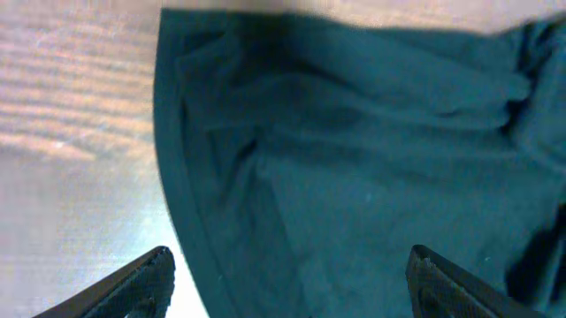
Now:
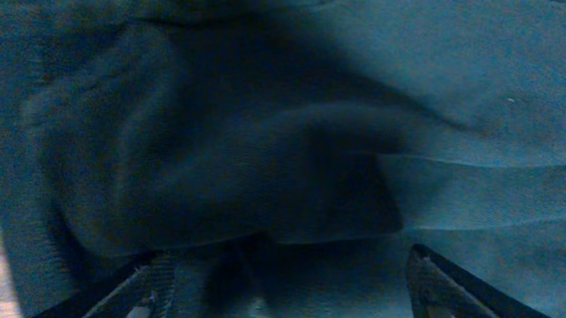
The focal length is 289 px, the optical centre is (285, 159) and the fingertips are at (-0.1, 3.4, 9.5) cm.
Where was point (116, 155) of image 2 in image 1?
[215, 81]
